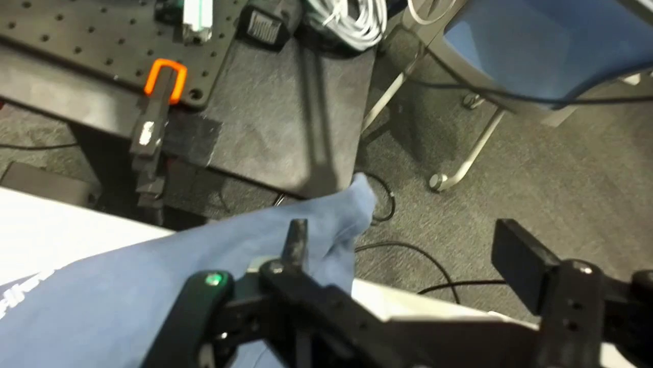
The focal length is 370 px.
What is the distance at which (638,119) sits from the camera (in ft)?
5.848

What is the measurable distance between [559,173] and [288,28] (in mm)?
1460

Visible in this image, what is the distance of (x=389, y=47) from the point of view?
1417 millimetres

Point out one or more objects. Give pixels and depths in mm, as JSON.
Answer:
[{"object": "shirt", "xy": [112, 296], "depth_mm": 296}]

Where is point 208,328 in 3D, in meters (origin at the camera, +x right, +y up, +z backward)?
(-0.029, -0.035, -0.091)

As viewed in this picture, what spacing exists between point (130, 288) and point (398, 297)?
25.3 cm

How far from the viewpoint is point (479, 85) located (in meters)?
0.916

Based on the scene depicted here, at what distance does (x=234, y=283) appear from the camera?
4.47 inches

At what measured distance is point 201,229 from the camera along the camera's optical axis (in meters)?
0.333

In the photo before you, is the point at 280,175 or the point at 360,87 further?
the point at 360,87

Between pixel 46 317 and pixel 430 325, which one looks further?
pixel 46 317

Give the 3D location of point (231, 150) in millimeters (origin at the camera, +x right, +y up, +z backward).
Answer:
(-89, 33, -345)

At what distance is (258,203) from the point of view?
3.614 feet

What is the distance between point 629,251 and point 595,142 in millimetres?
469

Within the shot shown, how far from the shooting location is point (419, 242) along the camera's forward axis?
1.180 m

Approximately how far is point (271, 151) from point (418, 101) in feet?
3.697

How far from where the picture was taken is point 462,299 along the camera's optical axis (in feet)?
3.821

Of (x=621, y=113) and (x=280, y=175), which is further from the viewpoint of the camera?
(x=621, y=113)
